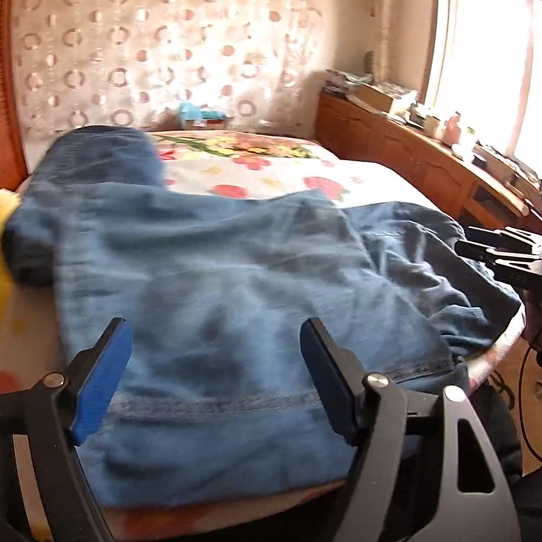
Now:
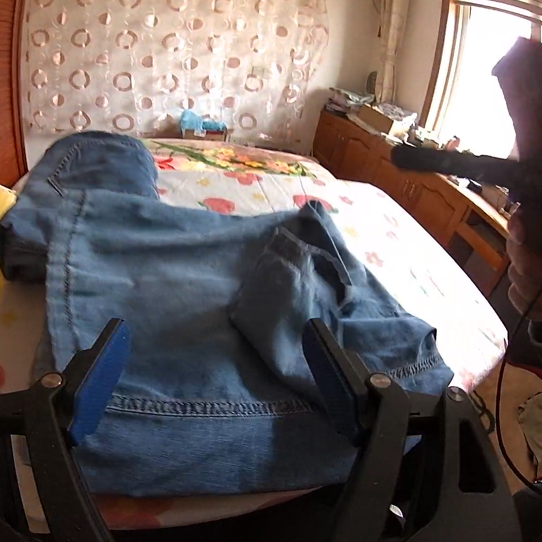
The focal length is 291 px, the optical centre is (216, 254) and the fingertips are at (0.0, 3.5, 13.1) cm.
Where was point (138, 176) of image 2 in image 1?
[145, 168]
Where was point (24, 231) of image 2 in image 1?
[30, 233]
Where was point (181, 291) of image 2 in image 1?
[202, 283]
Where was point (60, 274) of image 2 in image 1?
[70, 274]
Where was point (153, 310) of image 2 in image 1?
[172, 305]
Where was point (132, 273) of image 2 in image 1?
[147, 268]
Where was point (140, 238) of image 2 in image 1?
[153, 230]
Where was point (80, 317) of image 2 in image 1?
[93, 318]
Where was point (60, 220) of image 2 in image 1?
[67, 218]
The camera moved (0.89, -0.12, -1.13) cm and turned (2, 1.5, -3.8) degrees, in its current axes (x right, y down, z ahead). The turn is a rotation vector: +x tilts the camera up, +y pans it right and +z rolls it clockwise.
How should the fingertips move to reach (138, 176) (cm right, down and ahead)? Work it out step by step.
Match in image 1: (145, 168)
Lens distortion: small
Without the rotation = (145, 168) rotated by (-2, -1.5, 3.8) degrees = (143, 174)
Disparity in x = 143 − 138 = 5 px, too small to triangulate
Depth by eye ≈ 33.4 cm
Right of the camera ≈ -9.4 cm
Down from the camera ≈ -9.4 cm
Offset = (right, down, depth) − fingertips = (-9.4, -9.4, 33.4) − (0.0, 3.5, 13.1) = (-9.4, -12.9, 20.3) cm
Between the fingers? no
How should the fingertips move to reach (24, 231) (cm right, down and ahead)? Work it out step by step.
Match in image 1: (30, 233)
Lens distortion: too large to triangulate
Depth by eye ≈ 20.7 cm
Right of the camera ≈ -16.3 cm
Down from the camera ≈ -1.9 cm
Offset = (right, down, depth) − fingertips = (-16.3, -1.9, 20.7) − (0.0, 3.5, 13.1) = (-16.3, -5.4, 7.6) cm
Between the fingers? no
